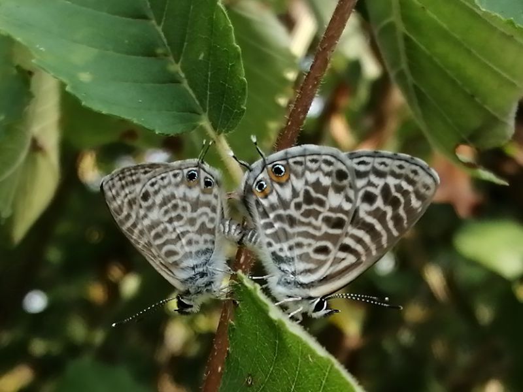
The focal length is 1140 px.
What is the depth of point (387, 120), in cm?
12.1
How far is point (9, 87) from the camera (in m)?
0.078
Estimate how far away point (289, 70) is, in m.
0.105
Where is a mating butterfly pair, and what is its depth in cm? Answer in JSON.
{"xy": [284, 215], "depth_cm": 8.2}
